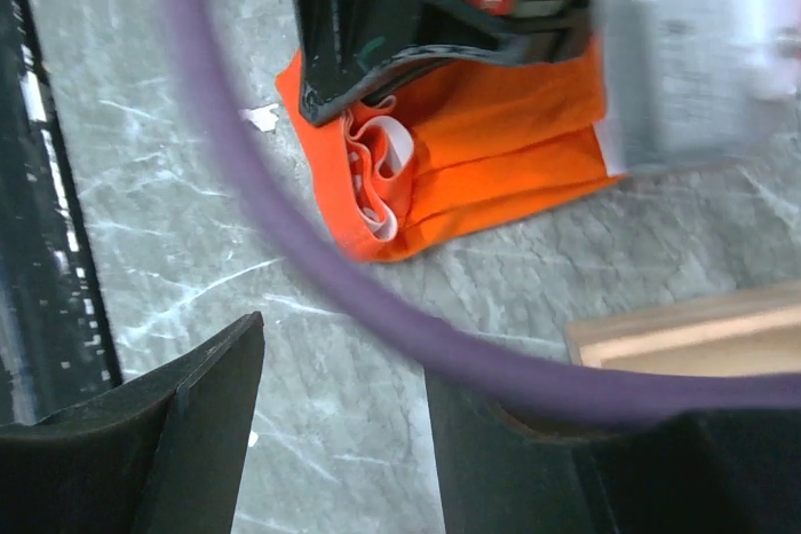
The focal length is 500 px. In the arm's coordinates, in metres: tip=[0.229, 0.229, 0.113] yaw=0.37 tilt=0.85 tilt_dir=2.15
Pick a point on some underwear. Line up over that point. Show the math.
Underwear: pixel (439, 164)
Spot straight below the gripper: (397, 293)
Error right in the image ≈ 0.023 m
Error up in the image ≈ 0.061 m
Image right, in the arm's axes = (cos(yaw), sin(yaw)) = (cos(0.37), sin(0.37)) = (0.932, 0.362)
Image up, in the arm's axes = (-sin(yaw), cos(yaw)) = (-0.362, 0.932)
Move = error right × image right + error up × image up = 0.023 × (0.932, 0.362) + 0.061 × (-0.362, 0.932) = (-0.001, 0.065) m
Target = tip + move = (0.229, 0.229) + (-0.001, 0.065) = (0.228, 0.294) m
Distance to move = √((-0.001)² + 0.065²) = 0.065 m
Lined up before moving (within 0.02 m)? 0.065 ≥ 0.02, so no
